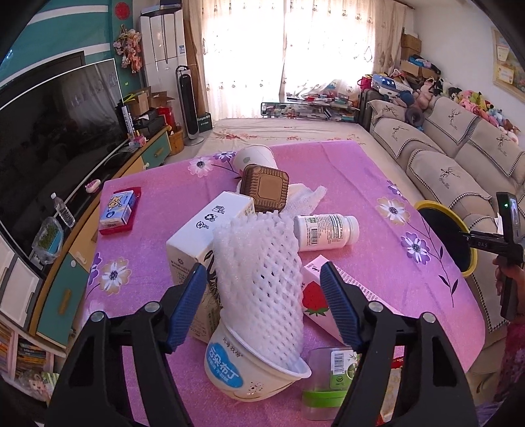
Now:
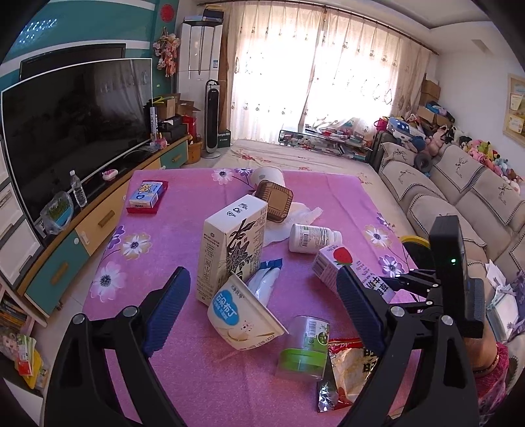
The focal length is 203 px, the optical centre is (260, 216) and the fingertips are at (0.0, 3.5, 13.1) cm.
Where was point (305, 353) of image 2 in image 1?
[334, 395]
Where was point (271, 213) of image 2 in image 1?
[264, 206]
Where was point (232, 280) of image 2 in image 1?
[222, 330]
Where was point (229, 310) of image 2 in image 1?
[228, 371]
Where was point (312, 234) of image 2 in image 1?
[321, 227]
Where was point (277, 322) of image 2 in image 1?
[289, 375]
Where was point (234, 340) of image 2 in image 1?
[244, 399]
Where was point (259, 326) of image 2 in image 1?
[270, 384]
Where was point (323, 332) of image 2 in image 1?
[352, 364]
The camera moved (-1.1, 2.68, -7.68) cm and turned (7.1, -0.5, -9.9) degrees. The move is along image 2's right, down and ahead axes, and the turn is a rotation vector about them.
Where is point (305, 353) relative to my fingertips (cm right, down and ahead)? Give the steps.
Match in image 1: (334, 395)
Lens distortion: too large to triangulate
Estimated depth ≈ 16.2 cm
Right of the camera ≈ 4.4 cm
Down from the camera ≈ 13.4 cm
From the fingertips = (right, down, depth) − fingertips = (4.4, 13.4, 16.2) − (0.0, 3.5, 13.1) = (4.4, 9.9, 3.1) cm
Between the fingers? no
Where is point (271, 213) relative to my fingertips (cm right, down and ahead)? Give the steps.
Match in image 1: (264, 206)
Lens distortion: small
Without the rotation = (264, 206) rotated by (-7.1, 0.5, 9.9) degrees = (265, 232)
Parallax in y = 232 − 213 = 19 px
Pixels from centre = 232 − 216 = 16 px
Depth = (focal length × move down − pixels from centre × move ahead) / parallax = (203 × 2.68 − 16 × (-7.68)) / 19 = (544.04 − (-122.88)) / 19 = 666.92 / 19 = 35.1 cm
Right of the camera ≈ 1.8 cm
Down from the camera ≈ -0.4 cm
From the fingertips = (right, down, depth) − fingertips = (1.8, -0.4, 35.1) − (0.0, 3.5, 13.1) = (1.8, -3.9, 22.0) cm
Between the fingers? no
